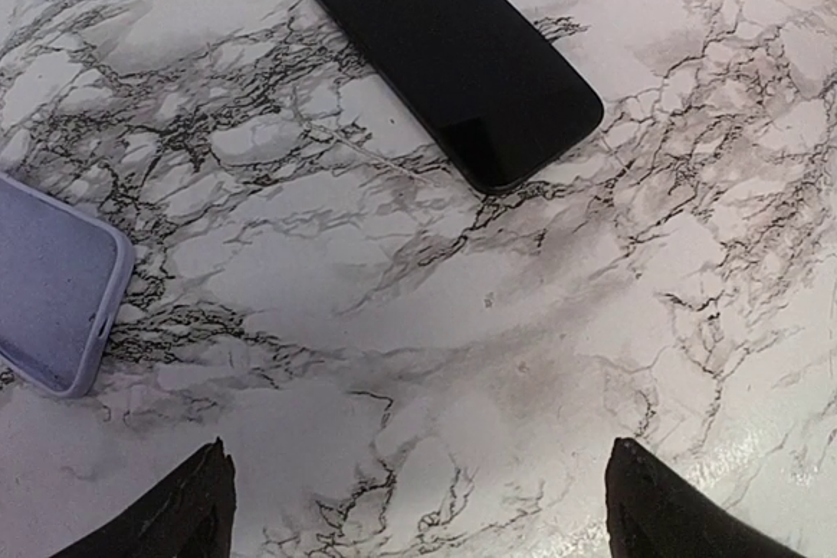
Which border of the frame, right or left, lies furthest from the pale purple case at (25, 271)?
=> right
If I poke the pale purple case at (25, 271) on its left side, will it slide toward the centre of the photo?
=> yes
